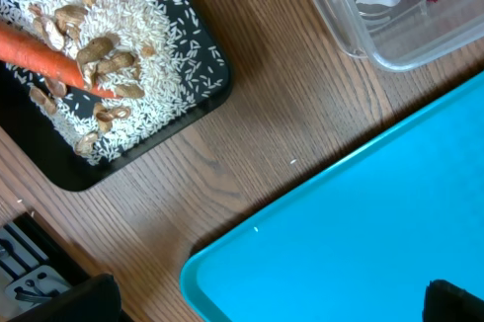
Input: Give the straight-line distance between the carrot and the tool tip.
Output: 29.4 cm.
